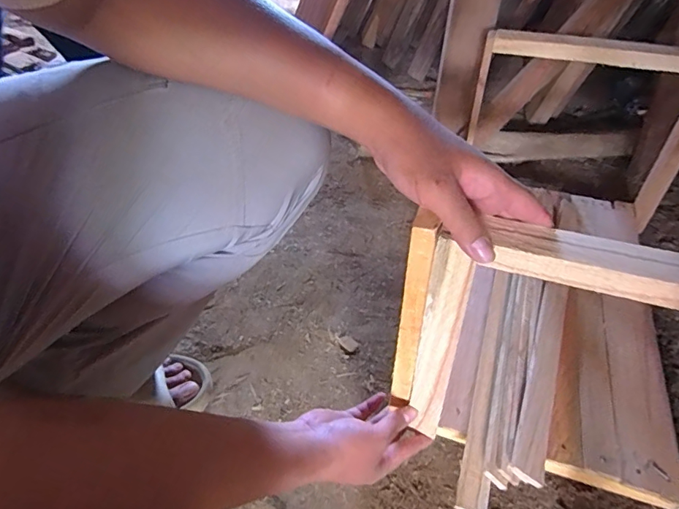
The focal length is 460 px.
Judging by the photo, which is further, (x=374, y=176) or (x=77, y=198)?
(x=374, y=176)

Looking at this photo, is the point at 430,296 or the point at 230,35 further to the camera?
the point at 430,296

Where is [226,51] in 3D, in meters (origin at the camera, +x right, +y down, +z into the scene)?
(-0.081, -0.145, 0.329)

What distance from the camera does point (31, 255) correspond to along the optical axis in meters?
0.335

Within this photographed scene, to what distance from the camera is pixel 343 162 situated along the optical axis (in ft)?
3.496

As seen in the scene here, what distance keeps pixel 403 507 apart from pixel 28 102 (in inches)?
20.83

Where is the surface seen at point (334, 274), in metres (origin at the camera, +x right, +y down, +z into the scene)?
(-0.009, 0.035, 0.798)

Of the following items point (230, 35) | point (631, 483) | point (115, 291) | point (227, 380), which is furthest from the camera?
point (227, 380)

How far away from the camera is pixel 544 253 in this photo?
0.343 m

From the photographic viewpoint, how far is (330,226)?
0.904m

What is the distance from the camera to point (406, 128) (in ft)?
1.133

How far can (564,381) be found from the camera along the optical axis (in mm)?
564

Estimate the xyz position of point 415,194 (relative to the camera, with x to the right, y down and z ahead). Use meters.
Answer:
(0.056, -0.044, 0.337)

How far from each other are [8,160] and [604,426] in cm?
63.4

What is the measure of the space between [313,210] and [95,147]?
0.618 meters

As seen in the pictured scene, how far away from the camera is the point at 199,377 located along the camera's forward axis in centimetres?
62.9

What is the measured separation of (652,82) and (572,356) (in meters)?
0.770

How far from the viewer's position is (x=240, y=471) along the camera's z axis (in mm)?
359

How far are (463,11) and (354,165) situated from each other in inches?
14.63

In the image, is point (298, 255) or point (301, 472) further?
point (298, 255)

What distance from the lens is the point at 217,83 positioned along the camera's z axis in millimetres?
346

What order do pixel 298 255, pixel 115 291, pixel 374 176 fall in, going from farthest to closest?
pixel 374 176
pixel 298 255
pixel 115 291

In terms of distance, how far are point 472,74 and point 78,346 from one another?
804 millimetres
